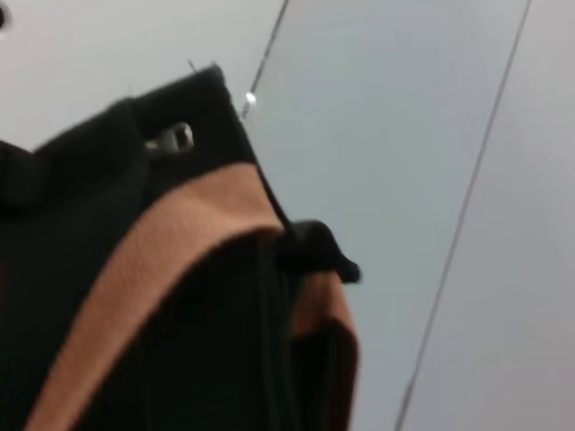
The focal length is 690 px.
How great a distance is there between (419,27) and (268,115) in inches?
9.89

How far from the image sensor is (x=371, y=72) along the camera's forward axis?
2.797 ft

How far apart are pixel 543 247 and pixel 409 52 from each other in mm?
315

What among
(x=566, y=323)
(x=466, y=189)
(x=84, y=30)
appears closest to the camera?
(x=566, y=323)

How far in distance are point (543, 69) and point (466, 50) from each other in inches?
4.20

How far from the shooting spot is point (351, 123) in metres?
0.85

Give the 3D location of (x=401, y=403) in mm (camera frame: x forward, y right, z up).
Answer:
(665, 109, -180)

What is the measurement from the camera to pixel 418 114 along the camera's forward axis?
77.9 centimetres

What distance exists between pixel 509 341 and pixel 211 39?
583 millimetres

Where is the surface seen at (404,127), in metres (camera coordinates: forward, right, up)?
(0.785, 0.134, 0.101)

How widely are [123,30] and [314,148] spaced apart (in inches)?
11.22

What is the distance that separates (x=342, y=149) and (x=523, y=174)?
24.8 cm

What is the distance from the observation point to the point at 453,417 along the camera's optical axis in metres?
0.62

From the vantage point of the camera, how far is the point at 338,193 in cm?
81.9

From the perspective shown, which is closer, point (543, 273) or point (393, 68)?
point (543, 273)

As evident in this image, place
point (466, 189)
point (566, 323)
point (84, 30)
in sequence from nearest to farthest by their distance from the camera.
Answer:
point (566, 323), point (466, 189), point (84, 30)

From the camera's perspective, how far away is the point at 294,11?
1008 millimetres

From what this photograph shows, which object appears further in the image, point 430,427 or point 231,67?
point 231,67

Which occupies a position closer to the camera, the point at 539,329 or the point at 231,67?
the point at 539,329

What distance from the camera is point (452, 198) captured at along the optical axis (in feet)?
2.32

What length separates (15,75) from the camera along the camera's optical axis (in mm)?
805

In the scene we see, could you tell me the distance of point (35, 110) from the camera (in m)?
0.82

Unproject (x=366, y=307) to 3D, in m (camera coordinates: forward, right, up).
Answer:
(0.735, 0.084, -0.098)
